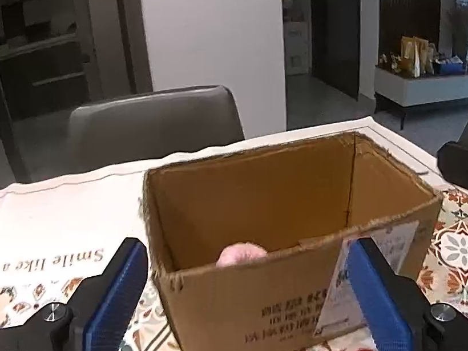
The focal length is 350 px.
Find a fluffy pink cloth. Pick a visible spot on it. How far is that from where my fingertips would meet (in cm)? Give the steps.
Where the fingertips would meet: at (246, 244), depth ≈ 13.1 cm
Fluffy pink cloth: at (228, 252), depth ≈ 33.4 cm
Ahead = object depth - fingertip depth = 33.4 - 13.1 = 20.3 cm
Right of the fingertips ≈ -1.9 cm
Down from the fingertips ≈ 6.3 cm
Total distance = sqrt(ahead^2 + right^2 + down^2) = sqrt(20.3^2 + (-1.9)^2 + 6.3^2) = 21.3 cm
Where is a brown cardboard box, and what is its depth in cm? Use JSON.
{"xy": [301, 198], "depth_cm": 39.1}
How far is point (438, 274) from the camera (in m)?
0.361
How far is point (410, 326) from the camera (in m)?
0.071
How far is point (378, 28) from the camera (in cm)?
241.8
